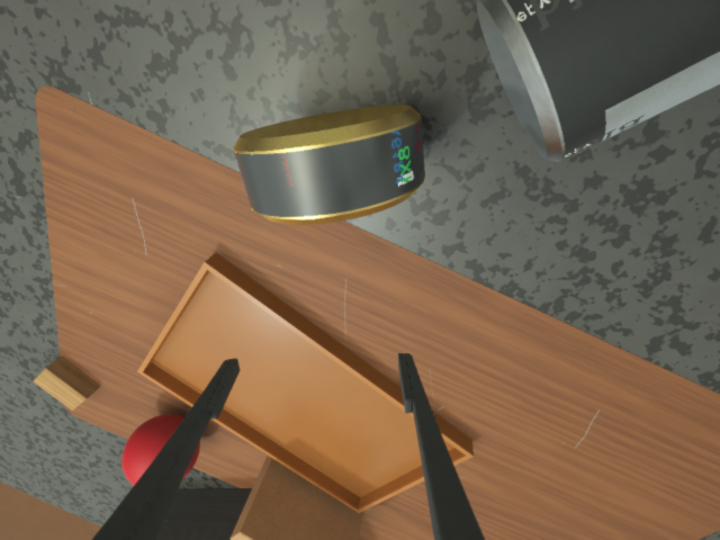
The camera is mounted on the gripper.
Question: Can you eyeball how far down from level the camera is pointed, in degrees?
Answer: 58°.

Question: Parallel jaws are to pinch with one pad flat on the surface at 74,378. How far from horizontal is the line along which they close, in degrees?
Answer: 0°.

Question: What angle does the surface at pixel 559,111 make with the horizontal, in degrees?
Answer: 16°.

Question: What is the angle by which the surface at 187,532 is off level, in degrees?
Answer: 90°.

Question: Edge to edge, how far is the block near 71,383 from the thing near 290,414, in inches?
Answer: 3 in.

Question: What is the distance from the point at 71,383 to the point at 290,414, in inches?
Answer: 9 in.

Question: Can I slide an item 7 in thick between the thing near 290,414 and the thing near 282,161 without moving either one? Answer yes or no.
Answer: No.

